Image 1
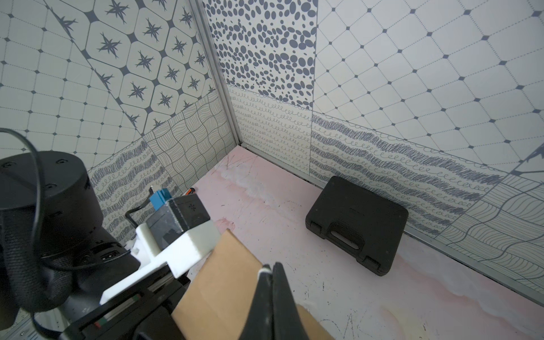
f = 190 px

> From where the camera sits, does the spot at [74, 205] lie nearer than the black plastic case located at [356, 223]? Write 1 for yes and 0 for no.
1
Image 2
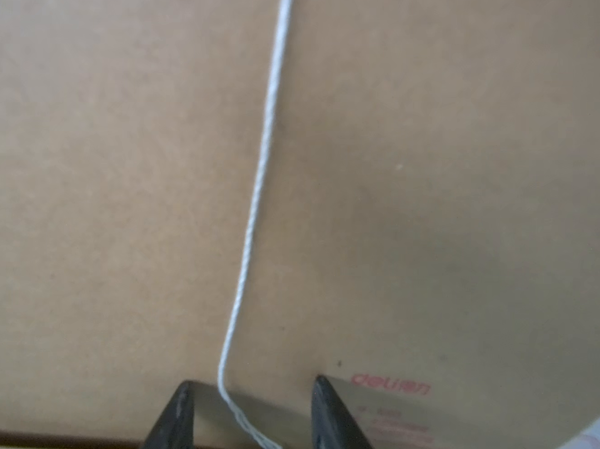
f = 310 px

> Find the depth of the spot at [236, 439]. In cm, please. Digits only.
11.9
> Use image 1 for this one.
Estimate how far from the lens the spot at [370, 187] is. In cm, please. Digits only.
58.7
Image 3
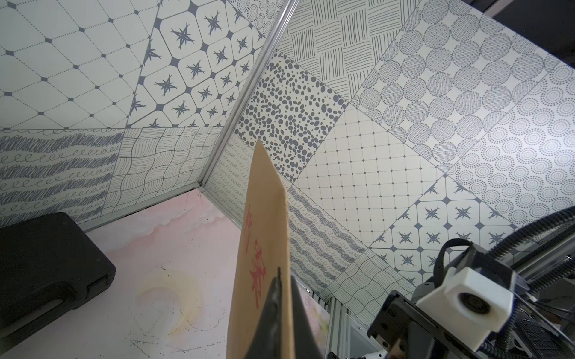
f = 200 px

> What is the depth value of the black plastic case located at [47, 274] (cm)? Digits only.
35.9
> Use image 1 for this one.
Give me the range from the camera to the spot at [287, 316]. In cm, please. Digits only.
6.4
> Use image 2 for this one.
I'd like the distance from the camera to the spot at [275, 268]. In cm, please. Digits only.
7.9
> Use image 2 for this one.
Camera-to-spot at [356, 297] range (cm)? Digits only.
8.9
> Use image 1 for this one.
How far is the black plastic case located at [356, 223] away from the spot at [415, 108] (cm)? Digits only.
30.0
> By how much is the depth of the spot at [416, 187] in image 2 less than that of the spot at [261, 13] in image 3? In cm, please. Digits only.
53.0
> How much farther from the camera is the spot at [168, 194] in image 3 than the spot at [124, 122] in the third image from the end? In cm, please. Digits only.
21.1
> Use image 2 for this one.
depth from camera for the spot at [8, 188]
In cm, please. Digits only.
5.4
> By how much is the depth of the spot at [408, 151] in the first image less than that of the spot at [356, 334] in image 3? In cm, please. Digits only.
30.9
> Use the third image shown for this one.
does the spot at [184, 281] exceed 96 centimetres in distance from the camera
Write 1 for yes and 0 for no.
0
